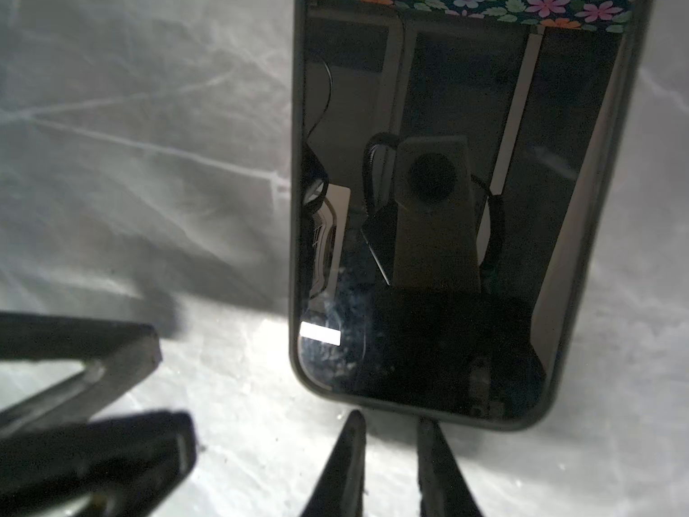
pixel column 264, row 431 range from camera: 109mm
pixel column 532, row 459 observed depth: 88mm
pixel column 131, row 329 distance to camera: 100mm
larger camera distance pixel column 37, row 460 or pixel column 321, row 203: pixel column 321, row 203
pixel column 402, row 340 depth (from camera): 90mm
viewer distance to pixel column 570, row 323: 76mm
Euclidean distance pixel column 402, row 340 to pixel column 37, row 460: 77mm
